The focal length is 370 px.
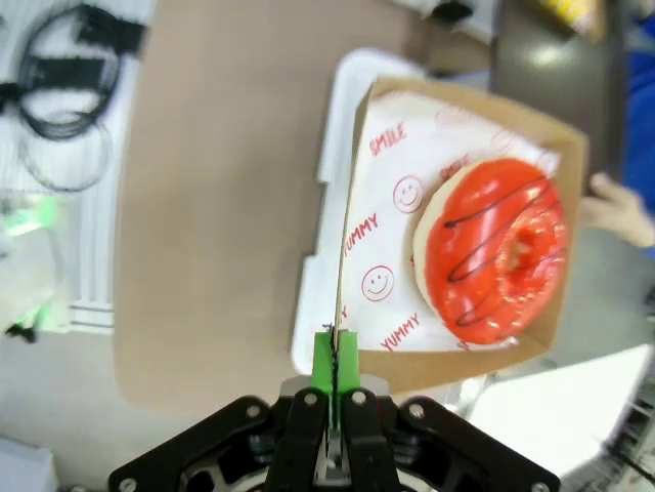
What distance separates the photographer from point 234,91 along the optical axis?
16.72 inches

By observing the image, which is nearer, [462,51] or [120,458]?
[462,51]

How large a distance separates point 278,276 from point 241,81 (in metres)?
0.262

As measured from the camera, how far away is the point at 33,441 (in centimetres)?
119.2

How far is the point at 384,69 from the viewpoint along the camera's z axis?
451mm

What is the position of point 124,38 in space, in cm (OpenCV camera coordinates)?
(-32.6, -34.3, 45.8)

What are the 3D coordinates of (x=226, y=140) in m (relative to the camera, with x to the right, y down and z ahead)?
(-0.126, -0.140, 0.436)

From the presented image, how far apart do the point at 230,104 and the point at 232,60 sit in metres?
0.057

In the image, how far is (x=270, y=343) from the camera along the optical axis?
52.1 cm

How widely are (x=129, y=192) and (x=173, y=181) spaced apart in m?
0.059

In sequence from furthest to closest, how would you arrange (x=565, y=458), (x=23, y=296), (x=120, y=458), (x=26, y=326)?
(x=120, y=458) > (x=565, y=458) > (x=26, y=326) > (x=23, y=296)

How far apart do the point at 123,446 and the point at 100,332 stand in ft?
4.016

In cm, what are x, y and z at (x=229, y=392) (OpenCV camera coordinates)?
(-14.8, 20.9, 51.9)

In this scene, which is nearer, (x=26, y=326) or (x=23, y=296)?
(x=23, y=296)

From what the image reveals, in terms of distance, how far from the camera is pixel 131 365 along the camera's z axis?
0.461 m

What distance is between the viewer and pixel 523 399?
80.8 cm

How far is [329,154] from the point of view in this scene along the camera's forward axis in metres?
0.456

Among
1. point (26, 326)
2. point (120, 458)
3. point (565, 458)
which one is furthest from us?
point (120, 458)

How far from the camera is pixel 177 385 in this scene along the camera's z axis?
49.0 centimetres

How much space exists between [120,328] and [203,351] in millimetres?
122

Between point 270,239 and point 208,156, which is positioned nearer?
point 208,156

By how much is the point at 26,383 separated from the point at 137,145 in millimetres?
1474

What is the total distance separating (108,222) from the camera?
532 mm
